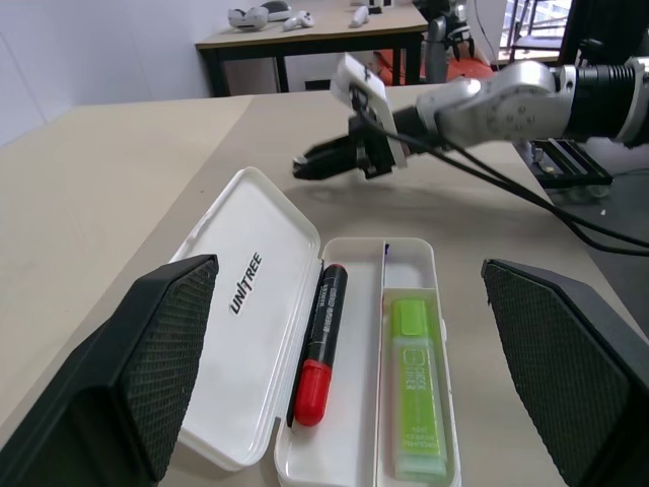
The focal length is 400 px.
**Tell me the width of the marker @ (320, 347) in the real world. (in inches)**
0.6in.

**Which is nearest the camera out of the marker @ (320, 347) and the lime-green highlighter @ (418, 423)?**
The lime-green highlighter.

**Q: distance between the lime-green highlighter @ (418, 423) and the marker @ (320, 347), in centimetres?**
6.7cm.

